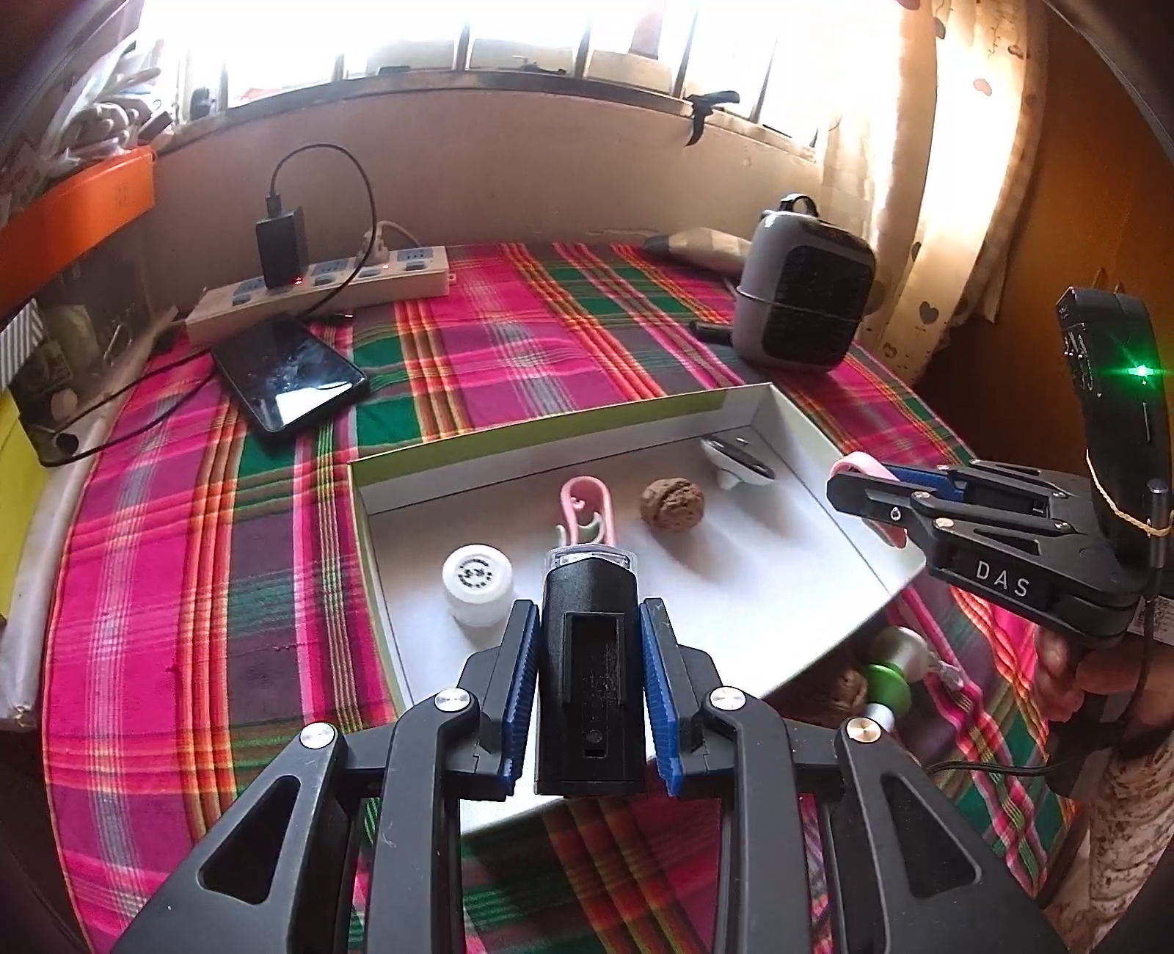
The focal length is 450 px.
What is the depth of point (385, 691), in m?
0.15
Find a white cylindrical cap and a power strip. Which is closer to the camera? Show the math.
White cylindrical cap: at (478, 574), depth ≈ 16.3 cm
Power strip: at (417, 273), depth ≈ 32.8 cm
Compare the depths: 16.3 < 32.8
Closer to the camera: white cylindrical cap
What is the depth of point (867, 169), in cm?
37.6
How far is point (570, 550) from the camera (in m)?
0.12
